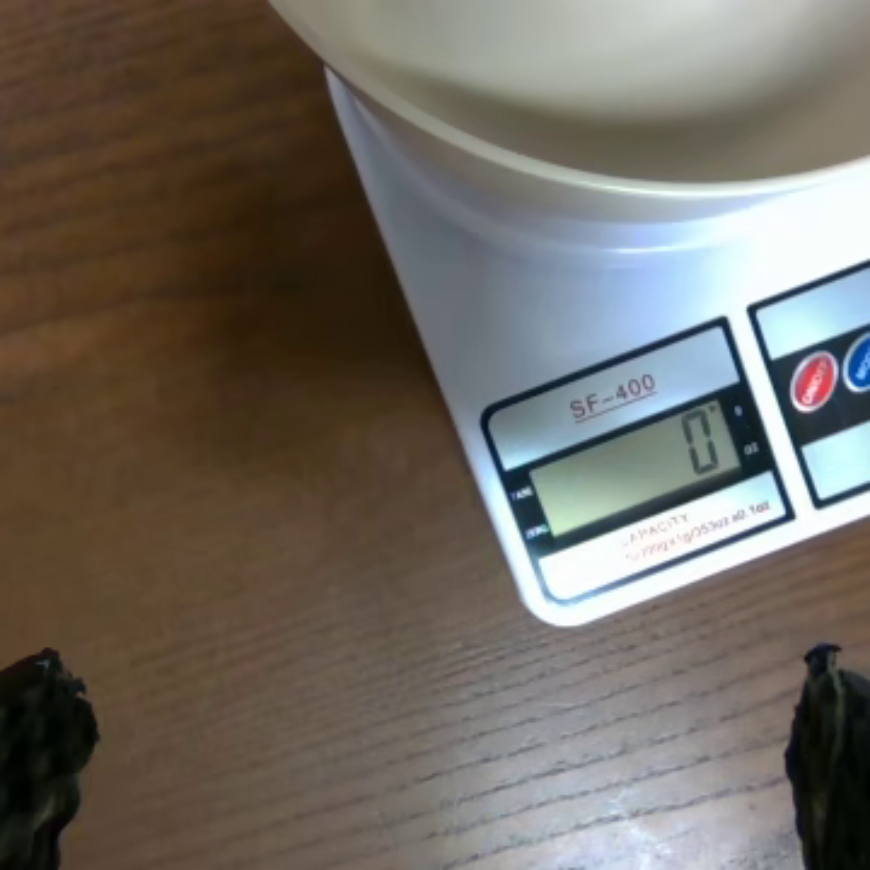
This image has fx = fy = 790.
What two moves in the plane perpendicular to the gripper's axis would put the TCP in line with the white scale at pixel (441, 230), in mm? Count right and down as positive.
-1, -31

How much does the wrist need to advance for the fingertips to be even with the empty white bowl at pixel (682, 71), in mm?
137

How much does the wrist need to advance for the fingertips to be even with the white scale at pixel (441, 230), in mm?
131

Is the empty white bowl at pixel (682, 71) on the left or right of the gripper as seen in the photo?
right

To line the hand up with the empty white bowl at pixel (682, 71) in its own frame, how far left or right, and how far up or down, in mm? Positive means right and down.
57, -68

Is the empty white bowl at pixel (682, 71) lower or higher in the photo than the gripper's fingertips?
Higher

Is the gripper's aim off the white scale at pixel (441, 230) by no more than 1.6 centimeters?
No

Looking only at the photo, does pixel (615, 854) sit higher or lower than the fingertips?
Lower

